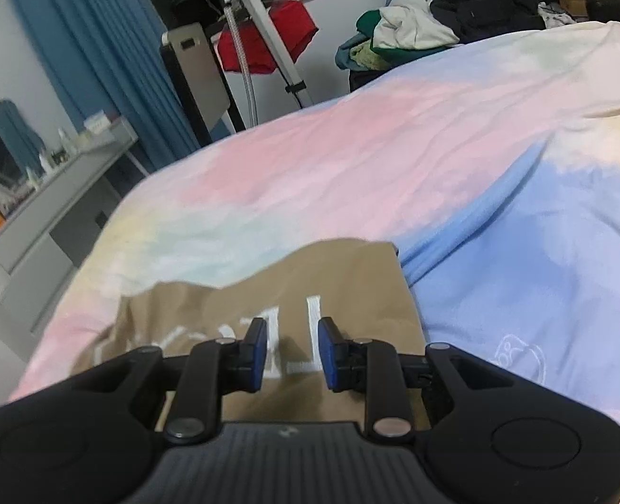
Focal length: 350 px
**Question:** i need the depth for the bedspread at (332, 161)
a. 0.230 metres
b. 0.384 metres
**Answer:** b

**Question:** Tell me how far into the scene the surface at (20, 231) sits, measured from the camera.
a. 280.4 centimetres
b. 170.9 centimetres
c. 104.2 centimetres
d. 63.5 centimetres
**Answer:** c

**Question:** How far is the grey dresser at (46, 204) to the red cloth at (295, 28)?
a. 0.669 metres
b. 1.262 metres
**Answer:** b

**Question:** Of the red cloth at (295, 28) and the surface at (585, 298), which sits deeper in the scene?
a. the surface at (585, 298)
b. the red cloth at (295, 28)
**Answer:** b

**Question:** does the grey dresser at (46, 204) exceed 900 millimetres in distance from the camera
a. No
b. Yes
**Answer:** b

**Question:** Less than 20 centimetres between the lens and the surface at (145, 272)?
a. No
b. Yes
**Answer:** a

